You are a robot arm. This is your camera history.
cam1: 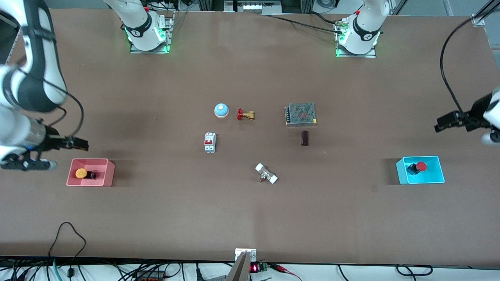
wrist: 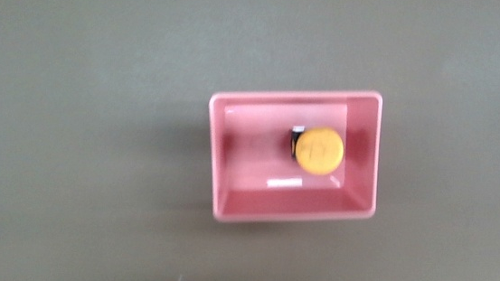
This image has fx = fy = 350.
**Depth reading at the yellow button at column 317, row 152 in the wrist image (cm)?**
around 28.9 cm

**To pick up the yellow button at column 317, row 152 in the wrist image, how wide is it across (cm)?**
around 4.3 cm

